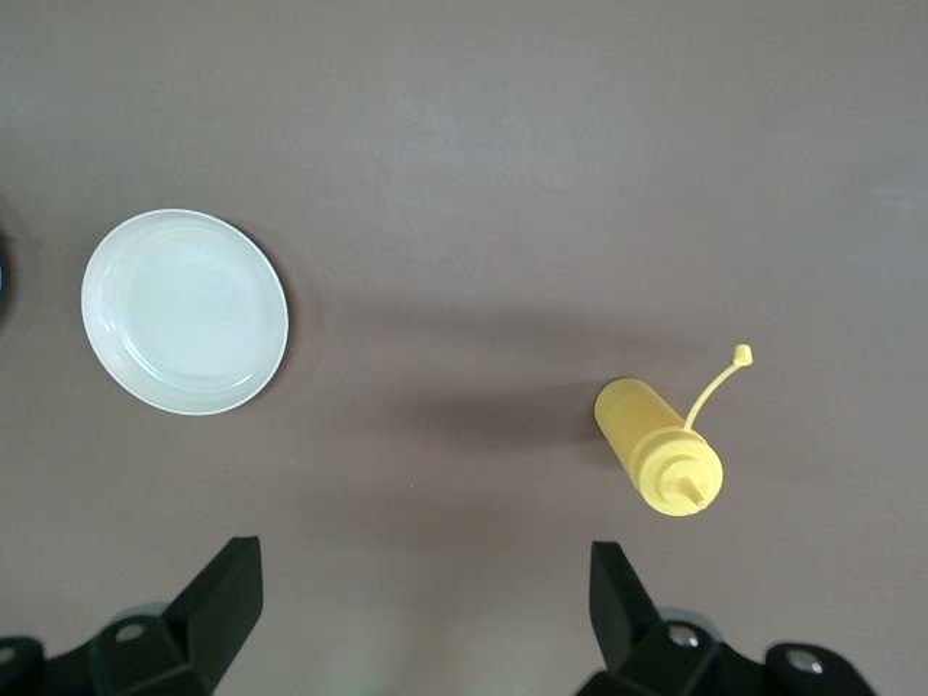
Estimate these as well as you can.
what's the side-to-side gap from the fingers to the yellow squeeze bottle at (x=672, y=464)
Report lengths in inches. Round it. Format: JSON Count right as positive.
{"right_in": 5}

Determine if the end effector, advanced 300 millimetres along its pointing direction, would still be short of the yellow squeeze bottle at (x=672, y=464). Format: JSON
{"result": false}

